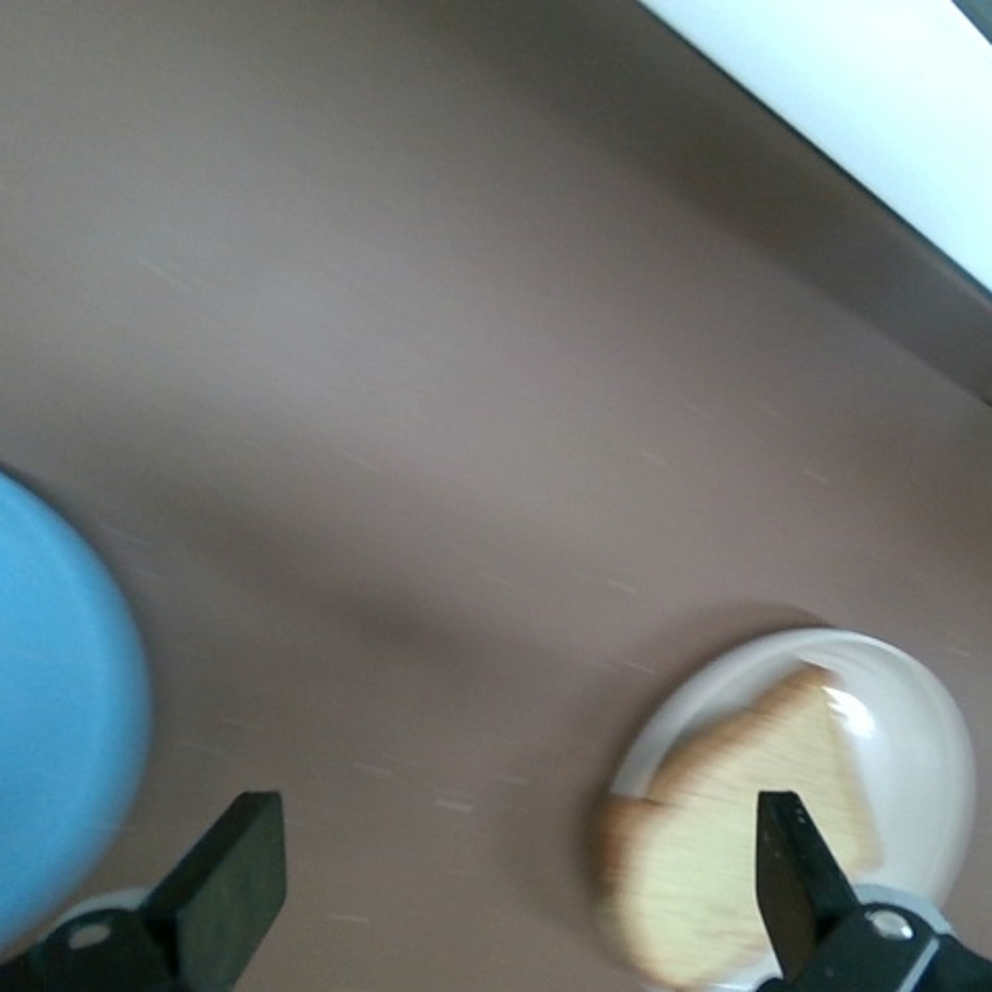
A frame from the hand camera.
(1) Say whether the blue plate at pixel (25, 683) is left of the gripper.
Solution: yes
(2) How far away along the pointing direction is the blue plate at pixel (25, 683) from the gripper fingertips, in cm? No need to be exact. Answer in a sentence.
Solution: Projected onto the approach axis, the distance from the fingertips to the blue plate at pixel (25, 683) comes to 12 cm.
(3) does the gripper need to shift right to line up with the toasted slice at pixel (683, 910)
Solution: yes
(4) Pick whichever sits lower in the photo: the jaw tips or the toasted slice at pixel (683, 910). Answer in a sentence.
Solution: In the photo, the toasted slice at pixel (683, 910) appears lower than the jaw tips.
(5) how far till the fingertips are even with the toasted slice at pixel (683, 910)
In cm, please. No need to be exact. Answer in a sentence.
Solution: The forward distance from the fingertips along the gripper's pointing direction to the toasted slice at pixel (683, 910) is 19 cm.
